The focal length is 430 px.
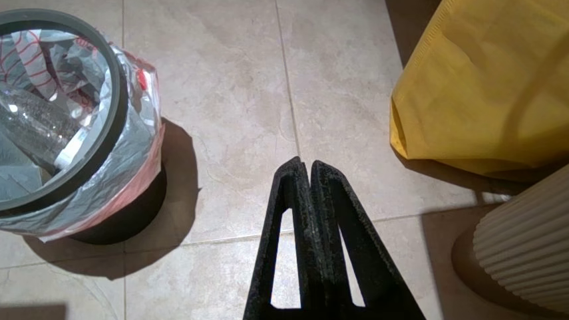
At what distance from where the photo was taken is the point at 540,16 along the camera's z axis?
43.3cm

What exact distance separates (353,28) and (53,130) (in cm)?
54.7

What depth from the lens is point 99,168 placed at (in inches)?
18.03

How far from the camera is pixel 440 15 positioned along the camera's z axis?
1.803ft

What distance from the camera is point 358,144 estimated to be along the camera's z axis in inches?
29.55

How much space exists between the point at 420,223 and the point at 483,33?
1.041 ft

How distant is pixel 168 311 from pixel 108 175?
299 mm

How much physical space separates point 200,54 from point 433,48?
42.4 cm

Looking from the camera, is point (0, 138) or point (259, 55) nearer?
point (0, 138)

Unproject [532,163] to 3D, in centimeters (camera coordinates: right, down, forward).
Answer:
(34.9, 0.5, 60.7)

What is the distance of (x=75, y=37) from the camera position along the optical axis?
1.765 ft

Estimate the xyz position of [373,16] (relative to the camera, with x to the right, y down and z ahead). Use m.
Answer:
(0.167, -0.269, 0.834)

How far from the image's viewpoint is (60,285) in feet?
2.247

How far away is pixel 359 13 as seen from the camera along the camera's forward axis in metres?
0.836

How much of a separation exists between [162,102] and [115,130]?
322 mm

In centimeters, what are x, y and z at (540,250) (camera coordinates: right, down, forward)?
(27.3, 9.7, 45.3)

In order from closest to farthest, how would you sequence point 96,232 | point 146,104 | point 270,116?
point 146,104, point 96,232, point 270,116

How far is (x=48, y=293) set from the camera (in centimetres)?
68.0

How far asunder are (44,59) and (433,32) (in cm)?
50.9

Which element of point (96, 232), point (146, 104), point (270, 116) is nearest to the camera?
point (146, 104)

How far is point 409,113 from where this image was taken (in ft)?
2.205

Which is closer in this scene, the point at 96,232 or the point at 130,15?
the point at 96,232

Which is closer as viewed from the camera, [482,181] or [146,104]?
[146,104]
